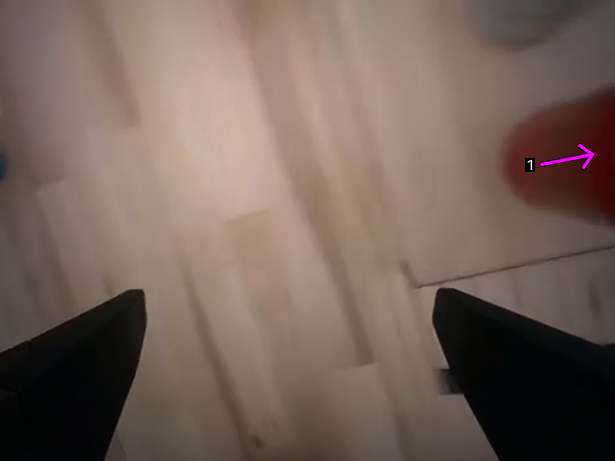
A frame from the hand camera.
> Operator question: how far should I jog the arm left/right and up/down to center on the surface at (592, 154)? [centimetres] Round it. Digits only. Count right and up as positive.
12, 3
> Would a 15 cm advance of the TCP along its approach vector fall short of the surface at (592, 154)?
no
